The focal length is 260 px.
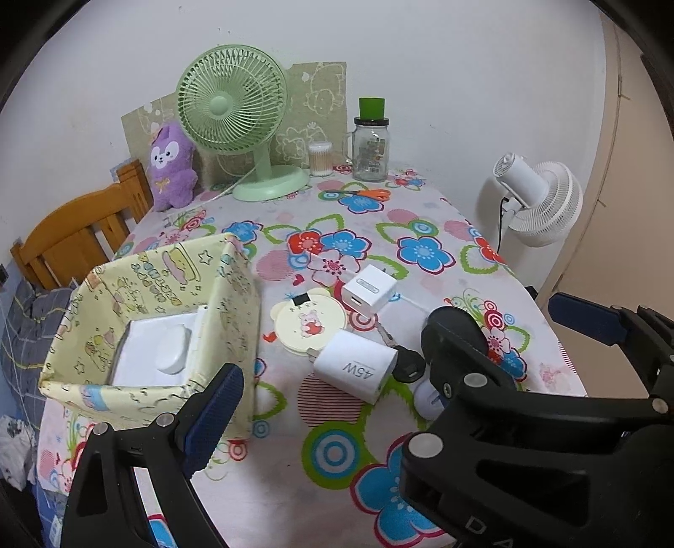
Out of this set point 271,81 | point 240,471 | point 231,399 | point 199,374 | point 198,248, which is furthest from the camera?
point 271,81

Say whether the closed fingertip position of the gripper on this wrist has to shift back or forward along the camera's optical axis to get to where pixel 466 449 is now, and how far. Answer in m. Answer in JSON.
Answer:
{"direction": "back", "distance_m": 0.087}

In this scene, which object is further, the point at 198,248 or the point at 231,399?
the point at 198,248

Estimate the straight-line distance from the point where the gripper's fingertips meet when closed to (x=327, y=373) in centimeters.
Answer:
7.5

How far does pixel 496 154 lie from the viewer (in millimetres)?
618

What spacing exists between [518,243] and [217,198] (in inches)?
43.83

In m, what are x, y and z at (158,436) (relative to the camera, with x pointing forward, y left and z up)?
(0.059, 0.059, -0.046)

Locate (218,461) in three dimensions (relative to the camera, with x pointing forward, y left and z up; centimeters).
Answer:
(16.4, 9.9, -13.7)

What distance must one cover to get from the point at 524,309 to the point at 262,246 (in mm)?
368

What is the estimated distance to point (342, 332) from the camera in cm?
22.2

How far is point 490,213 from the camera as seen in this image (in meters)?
0.780

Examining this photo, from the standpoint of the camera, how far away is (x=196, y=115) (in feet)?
1.014

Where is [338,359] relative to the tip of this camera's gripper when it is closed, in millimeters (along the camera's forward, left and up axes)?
(72, 0, -17)

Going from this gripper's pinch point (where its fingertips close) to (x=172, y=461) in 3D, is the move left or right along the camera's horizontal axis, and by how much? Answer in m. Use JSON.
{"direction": "left", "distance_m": 0.048}

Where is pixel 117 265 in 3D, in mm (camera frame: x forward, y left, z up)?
(202, 240, 31)

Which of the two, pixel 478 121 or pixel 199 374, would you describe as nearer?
pixel 199 374

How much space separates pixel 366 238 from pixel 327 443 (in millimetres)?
275

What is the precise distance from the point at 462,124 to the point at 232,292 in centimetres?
73.7

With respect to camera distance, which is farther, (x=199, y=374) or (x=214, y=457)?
(x=214, y=457)

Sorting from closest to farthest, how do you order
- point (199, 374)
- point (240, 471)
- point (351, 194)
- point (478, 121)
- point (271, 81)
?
1. point (199, 374)
2. point (240, 471)
3. point (271, 81)
4. point (351, 194)
5. point (478, 121)

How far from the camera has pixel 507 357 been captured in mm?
221

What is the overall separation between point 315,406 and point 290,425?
1.03 inches

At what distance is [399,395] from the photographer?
0.675 ft

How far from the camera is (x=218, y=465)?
6.36 inches

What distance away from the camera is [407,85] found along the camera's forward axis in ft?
1.557

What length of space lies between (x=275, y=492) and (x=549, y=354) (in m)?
0.303

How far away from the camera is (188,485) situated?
45 mm
